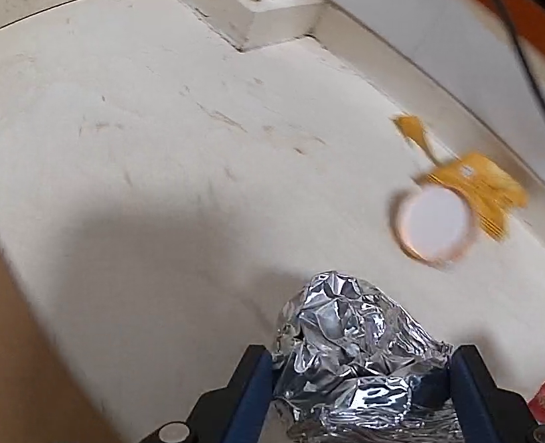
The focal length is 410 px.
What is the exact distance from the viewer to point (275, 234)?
0.679ft

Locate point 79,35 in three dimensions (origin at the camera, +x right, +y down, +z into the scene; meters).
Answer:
(-0.157, -0.144, 0.275)

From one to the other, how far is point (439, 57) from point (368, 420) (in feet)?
0.87

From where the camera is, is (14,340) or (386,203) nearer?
(14,340)

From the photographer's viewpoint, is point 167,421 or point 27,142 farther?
point 27,142

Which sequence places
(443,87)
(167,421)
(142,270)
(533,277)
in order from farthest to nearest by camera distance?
1. (443,87)
2. (533,277)
3. (142,270)
4. (167,421)

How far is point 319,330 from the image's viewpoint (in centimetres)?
10.1

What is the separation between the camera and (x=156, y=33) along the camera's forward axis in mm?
291

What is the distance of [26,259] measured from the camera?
0.556 feet

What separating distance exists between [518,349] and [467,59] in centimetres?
19.9

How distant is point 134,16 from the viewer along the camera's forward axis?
30.2 cm

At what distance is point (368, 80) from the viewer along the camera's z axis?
313mm

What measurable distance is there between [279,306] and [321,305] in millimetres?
79

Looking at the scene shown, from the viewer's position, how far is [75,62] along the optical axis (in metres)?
0.25

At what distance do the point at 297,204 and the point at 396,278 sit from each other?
0.215 ft

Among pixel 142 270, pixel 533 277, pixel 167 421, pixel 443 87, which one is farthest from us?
pixel 443 87

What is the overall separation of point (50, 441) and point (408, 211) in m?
0.22

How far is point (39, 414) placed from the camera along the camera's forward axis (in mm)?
132

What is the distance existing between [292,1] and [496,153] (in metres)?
0.20

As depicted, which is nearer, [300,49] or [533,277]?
[533,277]

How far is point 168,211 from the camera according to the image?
0.20m

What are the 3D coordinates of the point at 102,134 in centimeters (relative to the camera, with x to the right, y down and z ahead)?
(-10.0, -5.1, 22.2)

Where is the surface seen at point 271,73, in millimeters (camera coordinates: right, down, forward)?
(-4, -108, 290)
